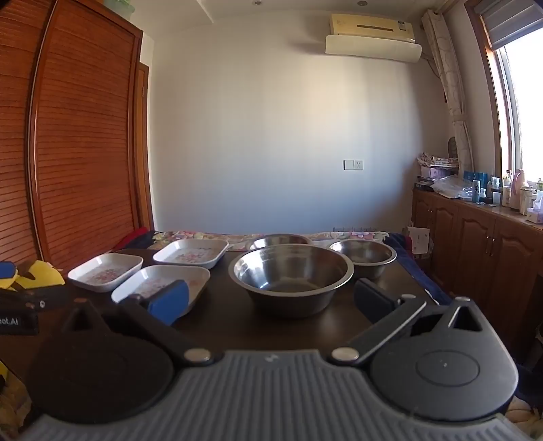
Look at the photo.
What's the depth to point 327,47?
1651 millimetres.
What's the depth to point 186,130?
2008 millimetres.
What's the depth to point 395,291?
330 millimetres.
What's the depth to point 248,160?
2037 millimetres.
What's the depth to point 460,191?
1306 millimetres.
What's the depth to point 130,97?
1015 millimetres.
